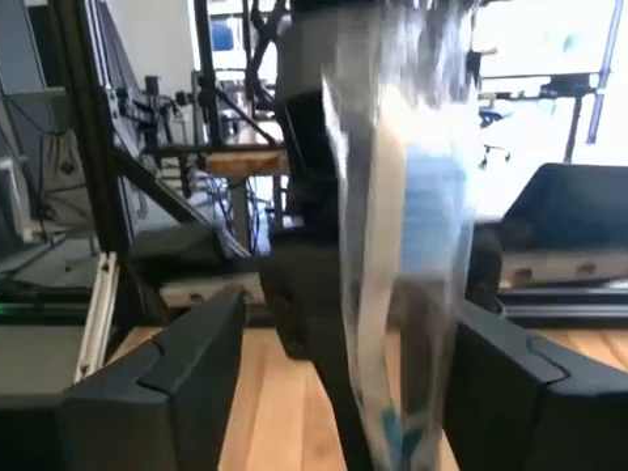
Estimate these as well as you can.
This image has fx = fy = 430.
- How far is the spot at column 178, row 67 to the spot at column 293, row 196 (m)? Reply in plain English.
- The distance of the spot at column 178, row 67 from the spot at column 293, row 196 is about 3.678 meters.
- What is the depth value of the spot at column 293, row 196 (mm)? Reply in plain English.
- The camera is separated from the spot at column 293, row 196 by 156 millimeters.
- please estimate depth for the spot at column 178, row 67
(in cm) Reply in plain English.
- The camera is separated from the spot at column 178, row 67 by 339.5 centimeters.
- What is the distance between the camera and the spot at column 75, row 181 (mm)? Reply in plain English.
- The spot at column 75, row 181 appears at a camera distance of 1814 millimeters.
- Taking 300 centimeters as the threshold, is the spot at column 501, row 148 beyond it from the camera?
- yes
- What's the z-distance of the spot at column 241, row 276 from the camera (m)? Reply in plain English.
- The spot at column 241, row 276 lies at roughly 0.166 meters from the camera.
